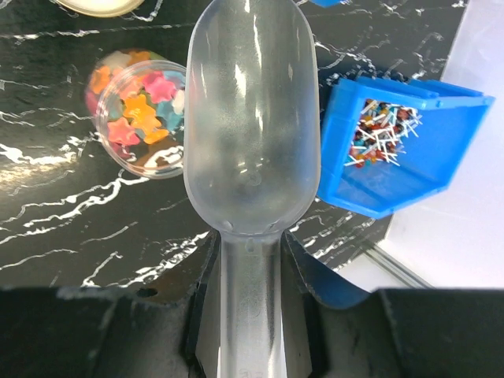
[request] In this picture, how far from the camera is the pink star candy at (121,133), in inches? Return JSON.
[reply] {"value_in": 9.7}
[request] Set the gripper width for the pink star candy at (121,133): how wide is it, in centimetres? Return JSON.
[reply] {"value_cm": 2.0}
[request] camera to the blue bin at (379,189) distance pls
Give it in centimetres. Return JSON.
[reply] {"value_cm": 44.5}
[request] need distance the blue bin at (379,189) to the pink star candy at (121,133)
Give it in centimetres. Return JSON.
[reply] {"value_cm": 35.2}
